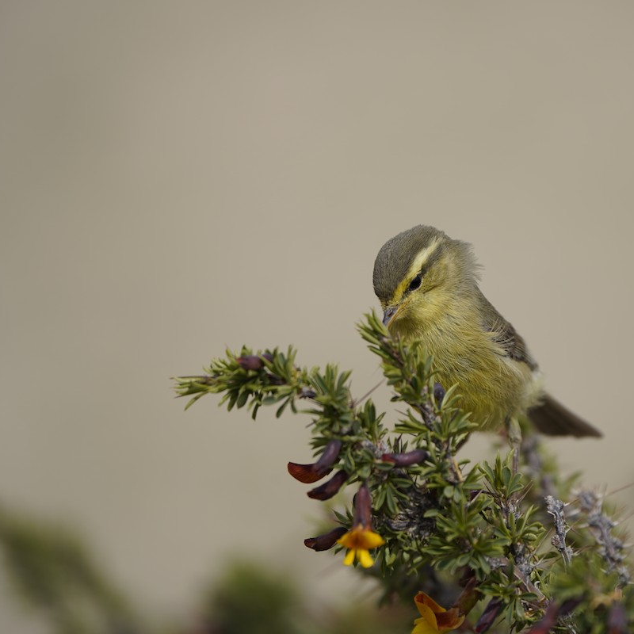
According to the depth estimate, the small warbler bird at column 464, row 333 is 25.7cm from the camera.
